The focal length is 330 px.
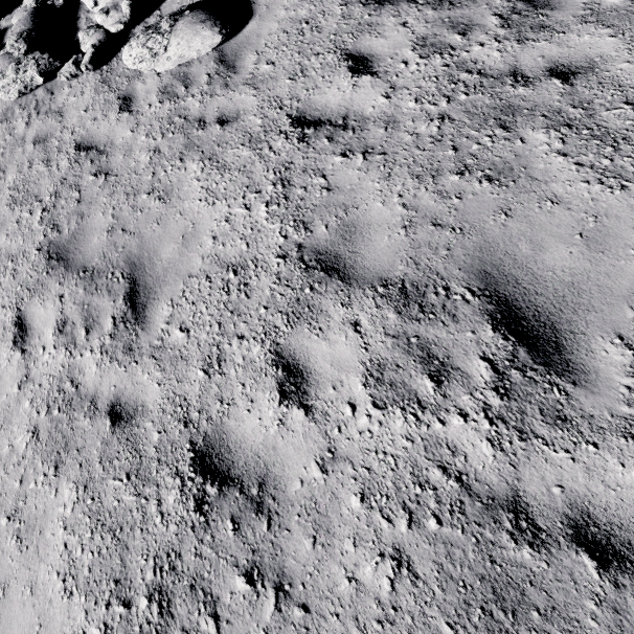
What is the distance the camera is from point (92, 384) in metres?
3.83

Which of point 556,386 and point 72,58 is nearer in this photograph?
point 556,386

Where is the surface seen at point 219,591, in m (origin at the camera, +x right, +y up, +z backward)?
(-0.74, -2.08, -2.52)

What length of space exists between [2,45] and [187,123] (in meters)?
7.19

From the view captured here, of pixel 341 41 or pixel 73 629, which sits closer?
pixel 73 629

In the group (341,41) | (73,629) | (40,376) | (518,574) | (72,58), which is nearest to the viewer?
(518,574)

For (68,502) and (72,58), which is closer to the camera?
(68,502)

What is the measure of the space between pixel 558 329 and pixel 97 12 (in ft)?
31.6

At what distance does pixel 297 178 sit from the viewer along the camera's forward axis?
3982mm

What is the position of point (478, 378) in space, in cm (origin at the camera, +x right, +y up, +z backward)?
(123, -46, -257)

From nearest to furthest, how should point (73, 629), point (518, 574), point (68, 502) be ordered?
point (518, 574)
point (73, 629)
point (68, 502)

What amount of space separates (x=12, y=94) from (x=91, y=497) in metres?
8.35

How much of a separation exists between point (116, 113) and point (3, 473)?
5.68 metres

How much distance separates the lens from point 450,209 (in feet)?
10.5

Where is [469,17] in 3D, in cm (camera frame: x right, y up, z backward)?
(184, 363, -408)

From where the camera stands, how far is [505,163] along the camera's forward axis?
10.6 ft

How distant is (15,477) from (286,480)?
325 cm

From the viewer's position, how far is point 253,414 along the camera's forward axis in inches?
120

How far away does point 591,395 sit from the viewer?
230cm

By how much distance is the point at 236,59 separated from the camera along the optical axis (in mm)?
5282

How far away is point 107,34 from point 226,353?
7.36m

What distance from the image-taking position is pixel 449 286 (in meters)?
2.91

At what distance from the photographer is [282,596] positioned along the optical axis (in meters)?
2.39
